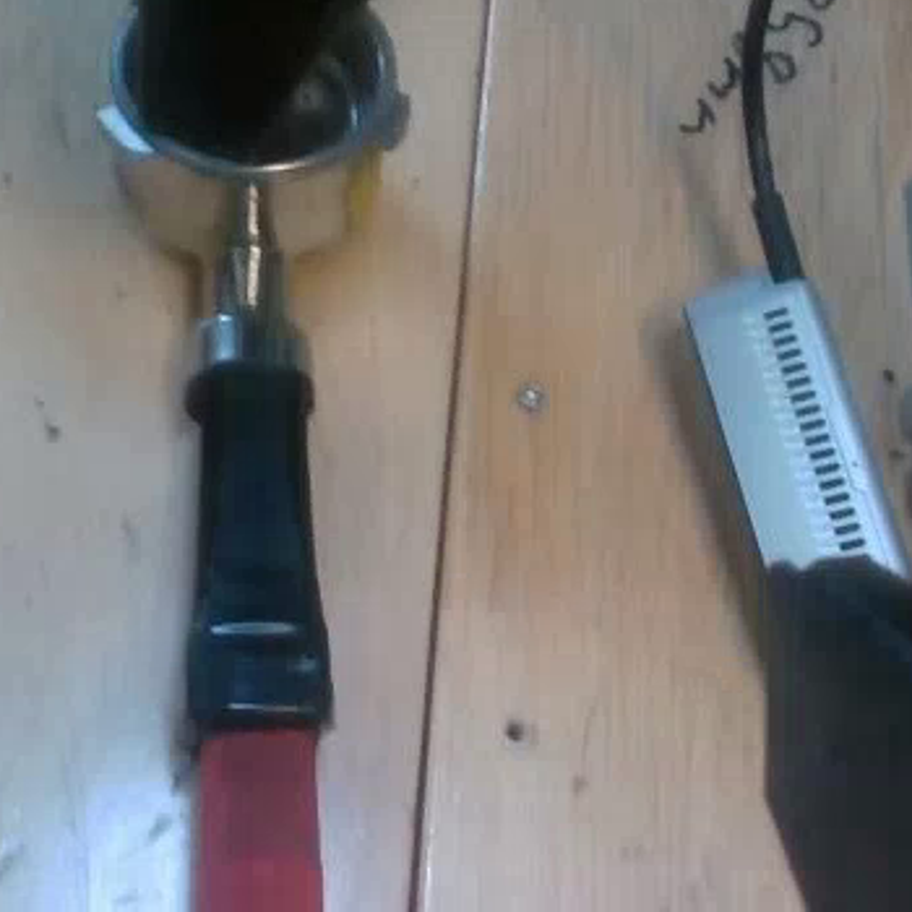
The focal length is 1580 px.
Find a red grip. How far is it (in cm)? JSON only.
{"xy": [259, 801], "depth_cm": 27.0}
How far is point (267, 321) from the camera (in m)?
0.311
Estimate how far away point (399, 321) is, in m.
0.340
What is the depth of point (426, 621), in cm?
30.9
